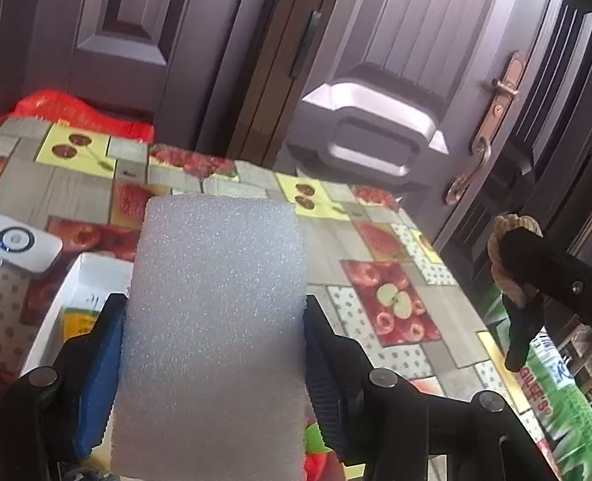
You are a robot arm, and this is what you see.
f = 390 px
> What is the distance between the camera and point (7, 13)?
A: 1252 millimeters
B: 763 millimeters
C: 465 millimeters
C
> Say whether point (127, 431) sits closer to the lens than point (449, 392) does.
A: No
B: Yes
B
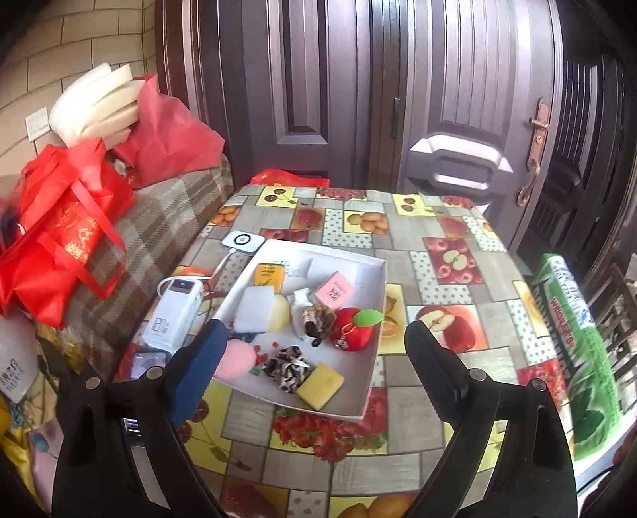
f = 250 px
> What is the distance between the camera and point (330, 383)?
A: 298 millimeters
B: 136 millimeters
A
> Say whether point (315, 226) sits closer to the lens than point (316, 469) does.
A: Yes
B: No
B
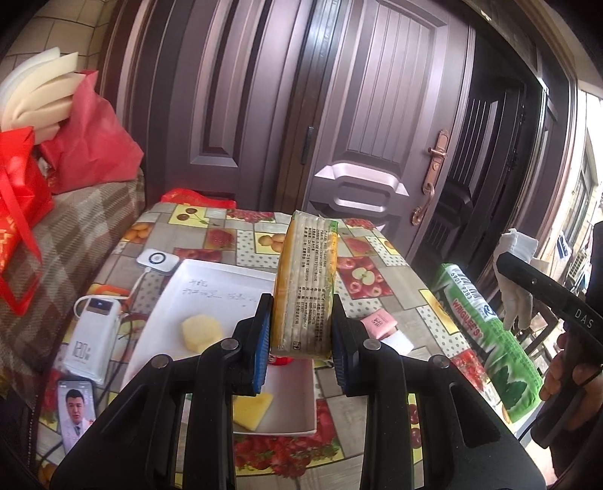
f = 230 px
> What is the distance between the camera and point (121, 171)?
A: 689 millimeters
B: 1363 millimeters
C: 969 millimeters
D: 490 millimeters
D
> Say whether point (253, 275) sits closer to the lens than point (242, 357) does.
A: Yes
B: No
B
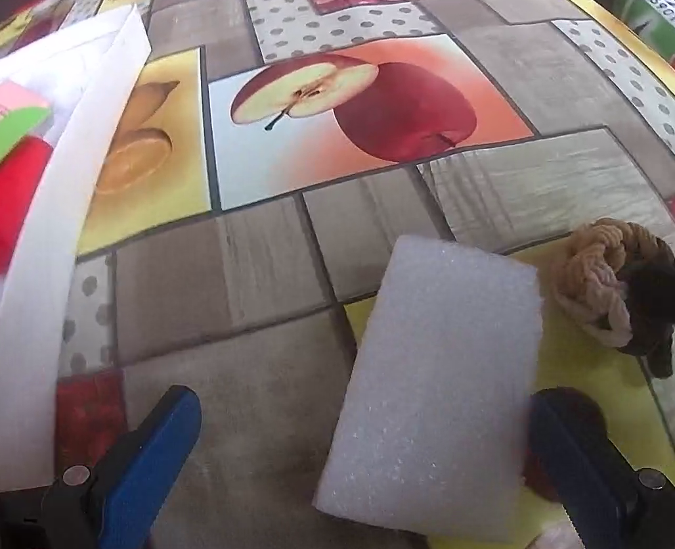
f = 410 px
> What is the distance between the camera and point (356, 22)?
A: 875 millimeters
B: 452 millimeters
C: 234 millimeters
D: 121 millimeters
C
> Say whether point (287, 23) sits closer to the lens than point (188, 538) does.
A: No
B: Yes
A
